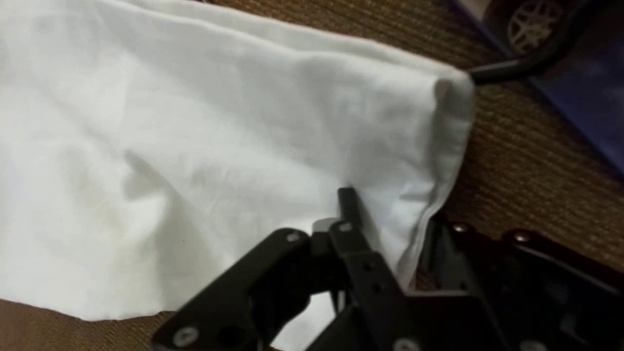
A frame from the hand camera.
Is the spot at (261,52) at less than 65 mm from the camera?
no
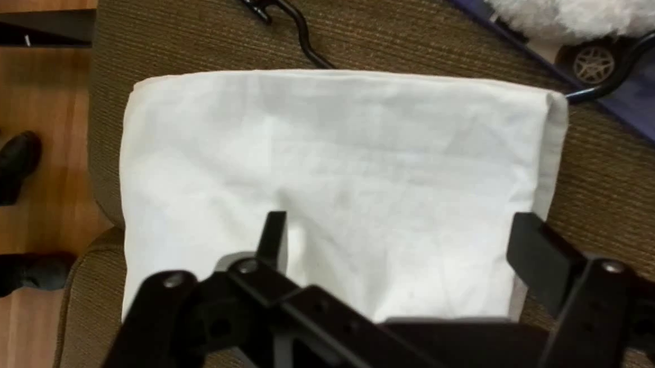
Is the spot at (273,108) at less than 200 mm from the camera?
no
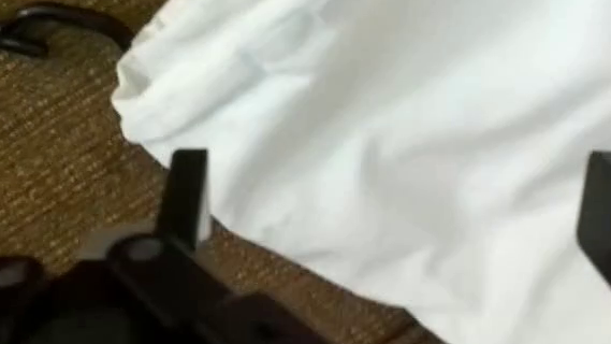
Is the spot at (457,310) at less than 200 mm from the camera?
no
